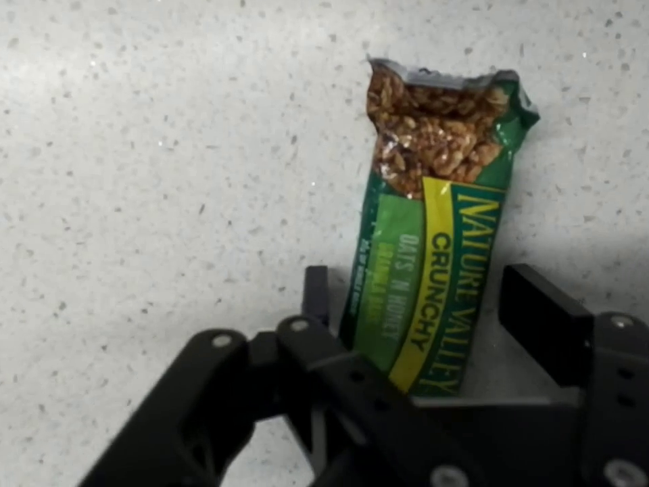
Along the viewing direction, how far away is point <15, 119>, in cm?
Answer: 17.3 cm from the camera.
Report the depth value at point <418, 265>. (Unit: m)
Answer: Roughly 0.144 m.
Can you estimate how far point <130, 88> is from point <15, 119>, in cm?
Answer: Estimated: 4.3 cm.
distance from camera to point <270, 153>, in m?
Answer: It's 0.166 m away.
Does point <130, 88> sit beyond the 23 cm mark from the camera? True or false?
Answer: false
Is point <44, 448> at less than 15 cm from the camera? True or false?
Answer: false
